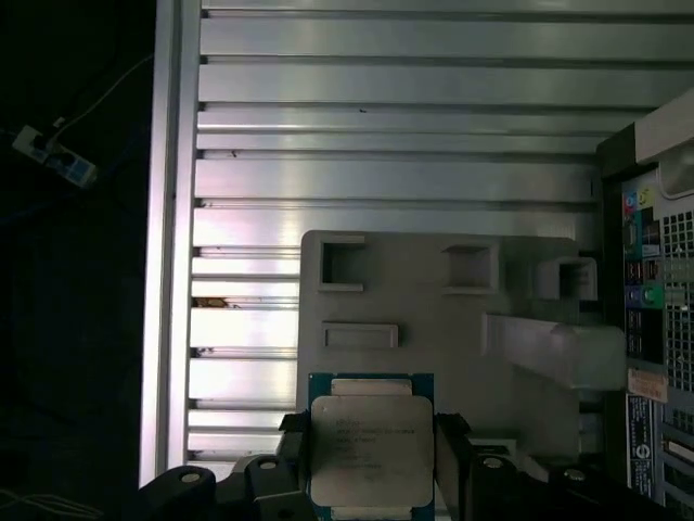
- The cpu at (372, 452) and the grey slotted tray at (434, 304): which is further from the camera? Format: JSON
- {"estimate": "grey slotted tray"}
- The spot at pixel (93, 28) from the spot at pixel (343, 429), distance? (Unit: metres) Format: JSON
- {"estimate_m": 1.460}
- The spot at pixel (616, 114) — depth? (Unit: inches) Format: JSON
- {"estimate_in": 13.7}
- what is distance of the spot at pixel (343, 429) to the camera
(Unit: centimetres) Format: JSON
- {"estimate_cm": 14.4}
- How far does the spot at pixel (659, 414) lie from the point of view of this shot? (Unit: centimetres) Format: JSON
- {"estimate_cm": 29.6}
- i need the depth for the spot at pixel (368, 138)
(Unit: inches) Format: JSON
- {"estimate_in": 13.6}
